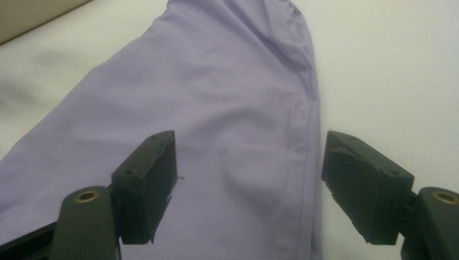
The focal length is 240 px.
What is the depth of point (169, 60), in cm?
24.0
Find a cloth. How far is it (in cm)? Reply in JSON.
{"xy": [217, 98], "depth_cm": 20.7}
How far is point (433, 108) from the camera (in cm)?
17.7
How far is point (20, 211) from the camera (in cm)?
16.4
